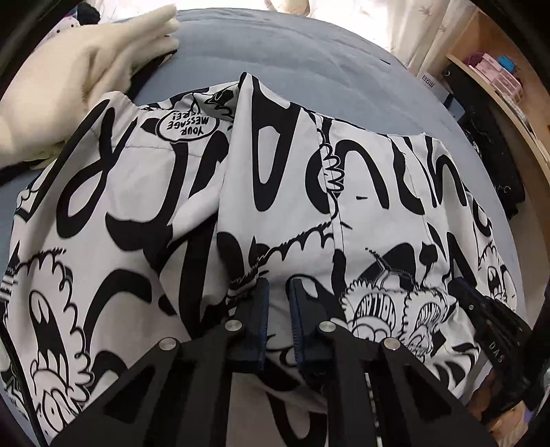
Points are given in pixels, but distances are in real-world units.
Q: Measure the straight-line distance from the spot at pixel (174,264) to the spot at pixel (320,253).
A: around 3.1 inches
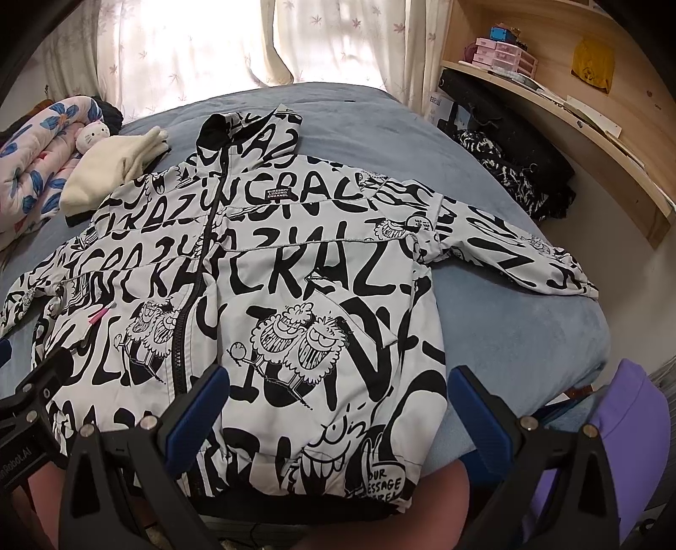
Q: Measure the straight-line distance from the spot at pixel (537,364) to the spot at pixel (180,244).
A: around 20.0 inches
